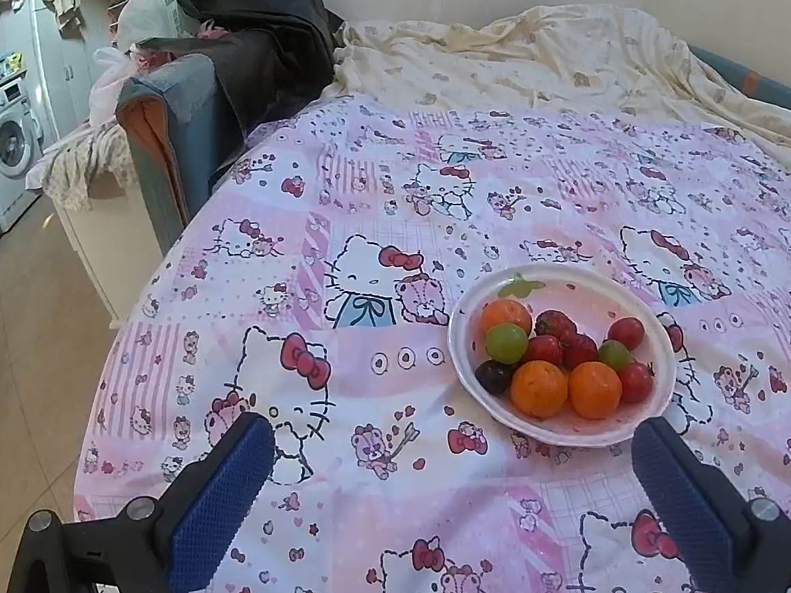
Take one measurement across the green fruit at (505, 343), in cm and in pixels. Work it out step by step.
Actual size ≈ 3.2 cm
Opposite edges: (485, 343), (526, 343)
Apparent size = 526 - 485 = 41 px
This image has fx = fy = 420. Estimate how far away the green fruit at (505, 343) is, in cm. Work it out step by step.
Distance from the camera = focal length × actual size / apparent size = 420 × 3.2 / 41 = 32.8 cm
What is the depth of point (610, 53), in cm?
121.4
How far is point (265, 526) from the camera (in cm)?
20.4
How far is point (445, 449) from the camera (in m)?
0.269
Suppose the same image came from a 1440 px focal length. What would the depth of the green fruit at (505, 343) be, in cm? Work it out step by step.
Distance from the camera = focal length × actual size / apparent size = 1440 × 3.2 / 41 = 112.4 cm
